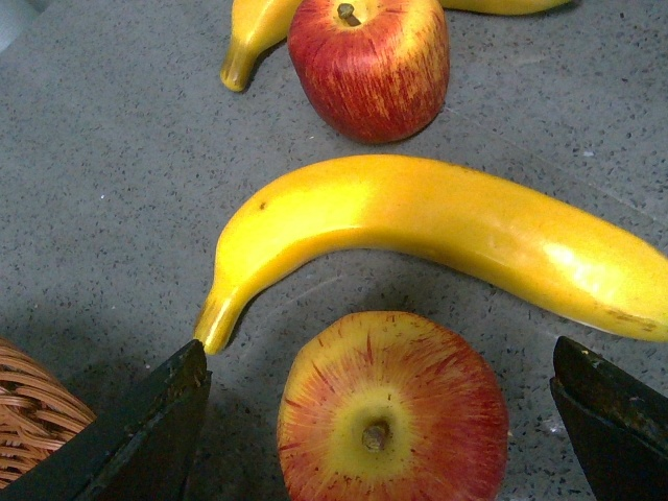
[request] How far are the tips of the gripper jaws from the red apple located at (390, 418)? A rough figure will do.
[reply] ~2 cm
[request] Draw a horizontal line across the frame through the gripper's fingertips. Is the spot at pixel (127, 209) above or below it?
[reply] above
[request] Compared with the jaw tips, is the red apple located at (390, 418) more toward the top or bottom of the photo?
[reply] bottom
